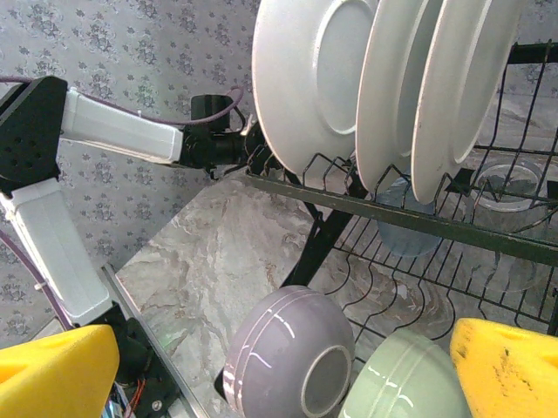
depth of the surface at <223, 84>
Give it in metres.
0.824
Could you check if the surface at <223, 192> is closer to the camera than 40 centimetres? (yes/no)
No
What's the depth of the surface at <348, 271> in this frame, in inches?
20.1
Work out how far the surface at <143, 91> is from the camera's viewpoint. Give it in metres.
0.712
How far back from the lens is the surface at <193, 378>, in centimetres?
50.4
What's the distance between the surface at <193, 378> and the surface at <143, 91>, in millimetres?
566
